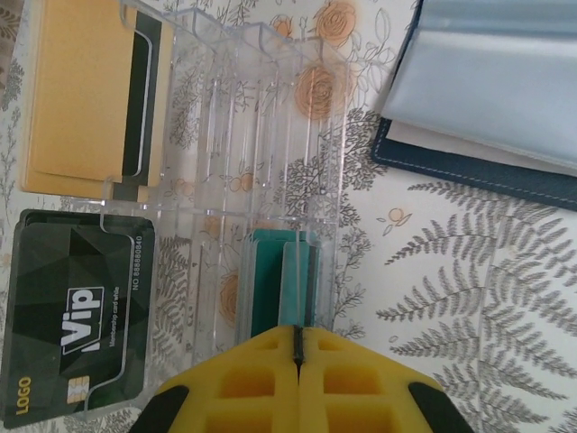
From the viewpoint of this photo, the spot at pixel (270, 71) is 9.3 inches away.
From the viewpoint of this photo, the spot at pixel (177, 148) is 10.7 inches away.
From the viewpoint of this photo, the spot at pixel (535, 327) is 6.4 inches away.
